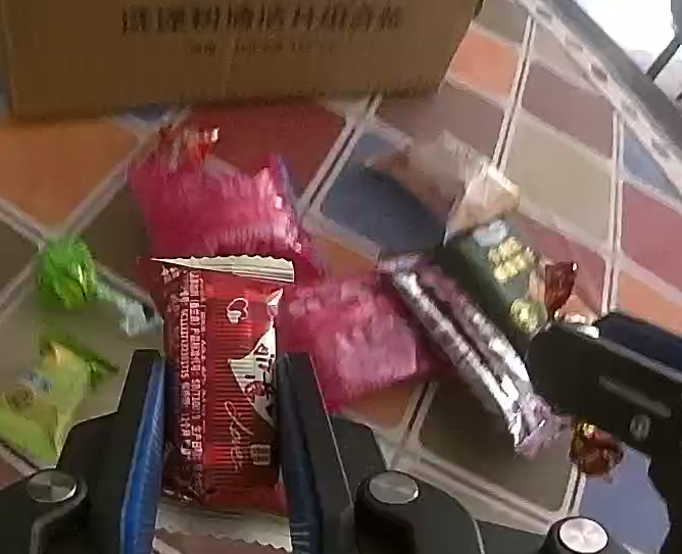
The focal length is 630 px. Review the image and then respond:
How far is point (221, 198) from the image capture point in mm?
225

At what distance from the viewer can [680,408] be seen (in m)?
0.114

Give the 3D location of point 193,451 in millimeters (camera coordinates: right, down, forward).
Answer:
(-25, 32, 107)

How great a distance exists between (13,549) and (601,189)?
0.348 m

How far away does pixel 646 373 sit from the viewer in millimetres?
126

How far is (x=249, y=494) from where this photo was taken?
0.364ft

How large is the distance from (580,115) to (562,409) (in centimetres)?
29.4

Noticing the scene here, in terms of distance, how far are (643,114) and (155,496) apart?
1.410ft

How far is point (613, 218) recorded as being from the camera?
332mm

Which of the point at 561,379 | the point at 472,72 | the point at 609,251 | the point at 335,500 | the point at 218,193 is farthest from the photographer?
the point at 472,72

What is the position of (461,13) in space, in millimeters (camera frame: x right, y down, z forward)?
(65, -130, 294)

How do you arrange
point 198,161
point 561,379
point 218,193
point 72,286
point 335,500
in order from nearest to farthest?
point 335,500 < point 561,379 < point 72,286 < point 218,193 < point 198,161

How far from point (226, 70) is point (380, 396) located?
160 millimetres

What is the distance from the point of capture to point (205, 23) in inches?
9.70

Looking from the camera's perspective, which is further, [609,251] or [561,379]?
[609,251]

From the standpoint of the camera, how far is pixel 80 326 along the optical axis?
21.2cm

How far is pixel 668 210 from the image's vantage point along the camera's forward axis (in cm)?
35.2

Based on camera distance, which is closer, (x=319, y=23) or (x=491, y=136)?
(x=319, y=23)

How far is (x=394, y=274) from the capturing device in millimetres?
239

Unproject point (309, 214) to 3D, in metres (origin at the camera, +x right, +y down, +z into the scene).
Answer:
(-0.013, -0.027, 0.273)

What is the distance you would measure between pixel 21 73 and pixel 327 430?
21.5 cm

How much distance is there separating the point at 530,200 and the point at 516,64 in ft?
0.414

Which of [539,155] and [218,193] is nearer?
[218,193]
